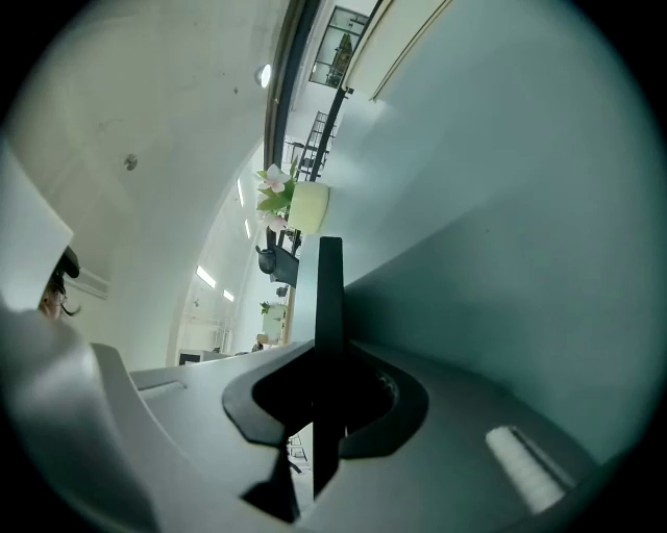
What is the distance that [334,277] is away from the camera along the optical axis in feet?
0.325

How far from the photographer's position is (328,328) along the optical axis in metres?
0.087

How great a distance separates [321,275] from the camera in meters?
0.099
